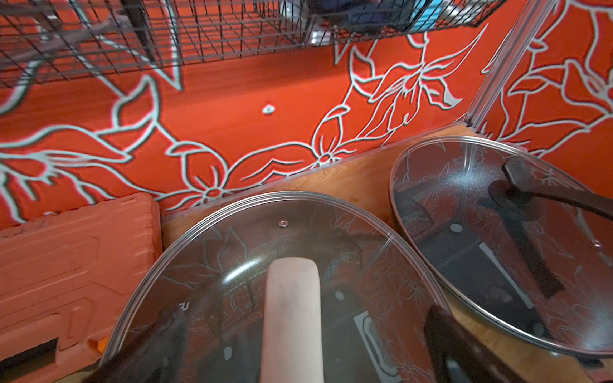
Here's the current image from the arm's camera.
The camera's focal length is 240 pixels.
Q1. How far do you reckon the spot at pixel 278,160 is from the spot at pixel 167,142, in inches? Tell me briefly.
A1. 7.5 inches or so.

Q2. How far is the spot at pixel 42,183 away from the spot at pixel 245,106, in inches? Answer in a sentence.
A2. It comes to 10.9 inches.

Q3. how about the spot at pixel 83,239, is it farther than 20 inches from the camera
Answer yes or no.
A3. No

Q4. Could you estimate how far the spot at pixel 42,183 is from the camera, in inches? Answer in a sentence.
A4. I'd estimate 11.9 inches.

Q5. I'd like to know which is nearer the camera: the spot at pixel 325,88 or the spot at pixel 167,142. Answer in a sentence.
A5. The nearer one is the spot at pixel 167,142.

